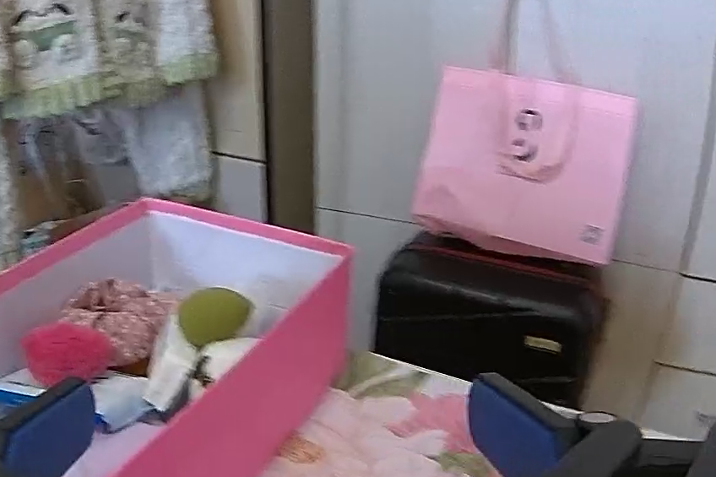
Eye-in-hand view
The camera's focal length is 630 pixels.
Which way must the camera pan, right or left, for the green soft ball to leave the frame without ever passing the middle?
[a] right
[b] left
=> a
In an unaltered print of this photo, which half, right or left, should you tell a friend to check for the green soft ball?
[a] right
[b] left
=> b
